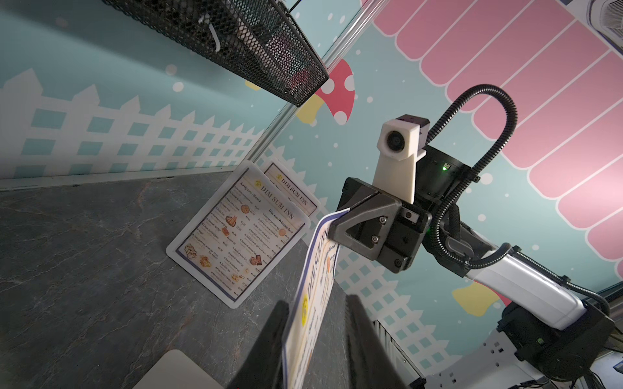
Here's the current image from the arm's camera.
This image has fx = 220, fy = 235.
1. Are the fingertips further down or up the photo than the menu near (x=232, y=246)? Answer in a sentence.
The fingertips are further down in the photo.
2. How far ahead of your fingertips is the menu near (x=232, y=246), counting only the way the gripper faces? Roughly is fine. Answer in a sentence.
The remaining forward travel before the fingers are even with the menu near (x=232, y=246) is 254 mm.
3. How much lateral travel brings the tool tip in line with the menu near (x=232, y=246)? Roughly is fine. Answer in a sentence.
Lining my fingers up with the menu near (x=232, y=246) takes a sideways move of 152 mm left.
